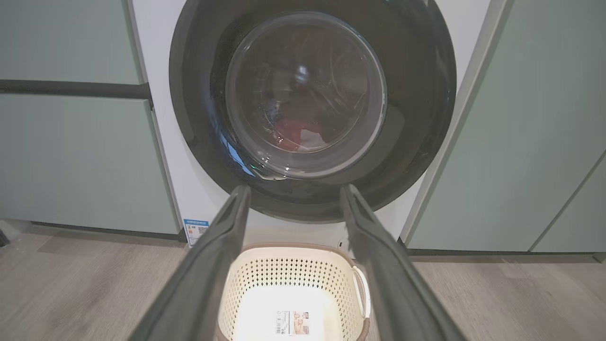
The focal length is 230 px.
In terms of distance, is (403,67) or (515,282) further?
(515,282)

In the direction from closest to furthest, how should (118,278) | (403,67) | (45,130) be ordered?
(403,67) < (45,130) < (118,278)

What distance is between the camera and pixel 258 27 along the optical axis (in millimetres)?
402

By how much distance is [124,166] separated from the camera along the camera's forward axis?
54.6 cm

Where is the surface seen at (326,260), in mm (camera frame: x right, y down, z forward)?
(62, 244, 581)

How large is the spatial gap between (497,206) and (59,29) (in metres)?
1.037

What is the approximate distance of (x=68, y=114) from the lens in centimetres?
47.9

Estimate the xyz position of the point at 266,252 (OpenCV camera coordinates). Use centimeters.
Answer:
(-8.8, 22.2, 57.8)

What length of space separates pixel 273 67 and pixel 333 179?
0.262 meters

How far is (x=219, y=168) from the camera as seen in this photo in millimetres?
504

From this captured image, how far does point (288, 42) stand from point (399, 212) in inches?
18.79

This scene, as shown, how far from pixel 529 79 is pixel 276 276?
2.329 feet

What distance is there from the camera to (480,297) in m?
0.644

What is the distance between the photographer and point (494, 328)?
1.861 ft

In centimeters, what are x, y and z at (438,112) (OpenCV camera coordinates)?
(21.9, -8.2, 37.0)

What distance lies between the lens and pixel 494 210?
1.975ft

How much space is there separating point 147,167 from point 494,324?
0.965 metres

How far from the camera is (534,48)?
1.314 ft

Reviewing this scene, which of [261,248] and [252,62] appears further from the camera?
[261,248]

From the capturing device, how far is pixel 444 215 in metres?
0.608

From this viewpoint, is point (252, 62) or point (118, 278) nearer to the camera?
point (252, 62)

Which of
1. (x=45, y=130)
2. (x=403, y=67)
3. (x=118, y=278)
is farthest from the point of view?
(x=118, y=278)

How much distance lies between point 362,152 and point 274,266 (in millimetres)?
367
